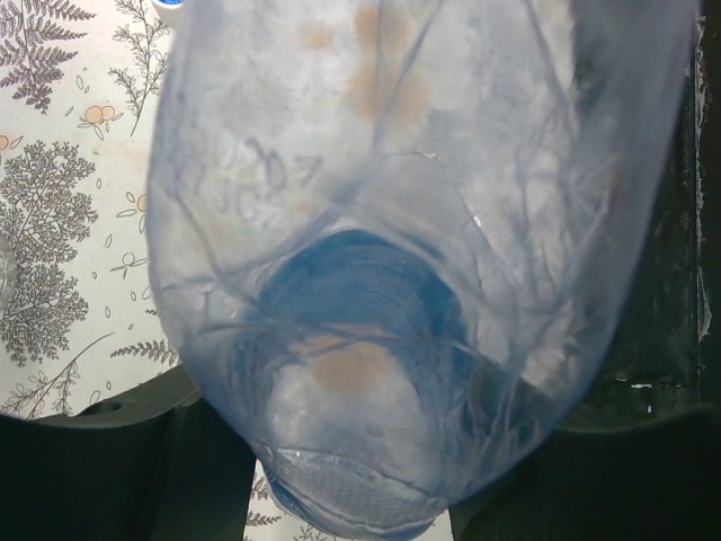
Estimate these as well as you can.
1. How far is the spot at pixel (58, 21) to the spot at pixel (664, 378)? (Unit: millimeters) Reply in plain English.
~392 millimetres
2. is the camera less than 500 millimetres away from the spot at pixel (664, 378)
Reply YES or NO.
YES.
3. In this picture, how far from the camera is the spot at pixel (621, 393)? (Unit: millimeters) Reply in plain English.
About 229 millimetres from the camera.
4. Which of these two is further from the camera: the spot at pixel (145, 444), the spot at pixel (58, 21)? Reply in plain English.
The spot at pixel (58, 21) is the more distant one.
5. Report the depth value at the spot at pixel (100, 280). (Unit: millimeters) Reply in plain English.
Roughly 231 millimetres.
